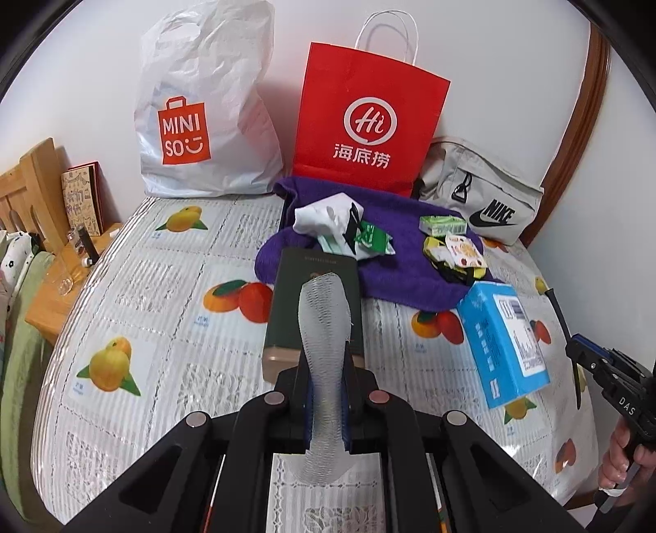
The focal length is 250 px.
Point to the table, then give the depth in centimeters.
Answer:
(164, 287), 25.8 centimeters

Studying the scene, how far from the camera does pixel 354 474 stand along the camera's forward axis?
0.573 ft

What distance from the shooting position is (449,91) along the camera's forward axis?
36.7 cm

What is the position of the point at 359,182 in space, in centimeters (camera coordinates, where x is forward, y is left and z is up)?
(42.4, -6.3, 18.4)

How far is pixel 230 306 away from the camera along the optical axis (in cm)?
26.2

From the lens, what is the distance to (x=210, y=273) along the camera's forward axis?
0.285 metres

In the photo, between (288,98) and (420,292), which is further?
(288,98)

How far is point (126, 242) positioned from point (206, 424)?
1.177 feet

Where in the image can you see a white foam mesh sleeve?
(326, 328)

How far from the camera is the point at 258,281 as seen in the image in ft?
0.952

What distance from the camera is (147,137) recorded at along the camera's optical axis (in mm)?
270

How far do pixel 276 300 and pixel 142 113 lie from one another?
0.368m

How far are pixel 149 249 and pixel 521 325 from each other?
0.509 m

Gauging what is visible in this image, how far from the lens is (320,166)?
0.406 metres

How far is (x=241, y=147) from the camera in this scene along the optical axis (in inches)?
12.01

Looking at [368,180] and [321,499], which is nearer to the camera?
[321,499]

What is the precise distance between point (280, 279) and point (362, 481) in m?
0.200

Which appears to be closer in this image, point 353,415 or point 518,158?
point 353,415

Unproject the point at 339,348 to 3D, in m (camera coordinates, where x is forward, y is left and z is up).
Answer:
(0.122, -0.008, -0.031)
